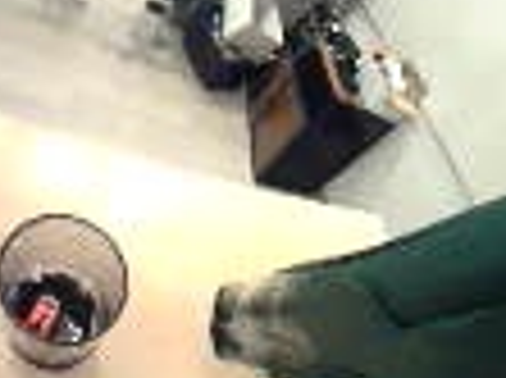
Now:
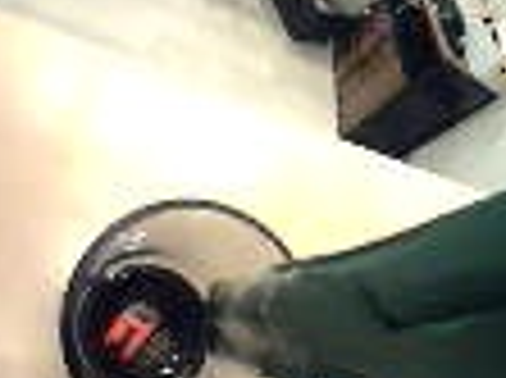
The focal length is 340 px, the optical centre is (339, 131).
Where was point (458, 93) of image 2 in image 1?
[354, 128]
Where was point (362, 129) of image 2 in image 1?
[272, 170]
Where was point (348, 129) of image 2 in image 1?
[259, 171]
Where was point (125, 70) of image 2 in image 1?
[37, 138]
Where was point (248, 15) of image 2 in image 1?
[161, 69]
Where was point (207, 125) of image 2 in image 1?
[101, 177]
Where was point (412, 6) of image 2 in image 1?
[312, 49]
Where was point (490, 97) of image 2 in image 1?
[385, 130]
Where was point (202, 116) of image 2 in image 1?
[97, 170]
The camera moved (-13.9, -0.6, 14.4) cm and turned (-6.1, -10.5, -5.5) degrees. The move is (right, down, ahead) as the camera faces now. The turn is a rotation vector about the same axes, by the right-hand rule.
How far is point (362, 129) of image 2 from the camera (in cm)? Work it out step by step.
Match in image 1: (272, 170)
Lens distortion: small
Without the rotation = (272, 170) rotated by (6.1, 10.5, 5.5) degrees = (334, 130)
Parallax in x = 334 − 362 = -28 px
Pixels from centre = 334 − 339 = -5 px
Depth = (focal length × move right − pixels from centre × move ahead) / parallax = (340 × (-13.9) − (-5) × 14.4) / (-28) = (-4726 − (-72)) / (-28) = -4654 / (-28) = 166.2 cm
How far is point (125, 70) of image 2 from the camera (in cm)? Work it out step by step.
Match in image 1: (37, 138)
Lens distortion: too large to triangulate
Depth by eye ≈ 41.2 cm
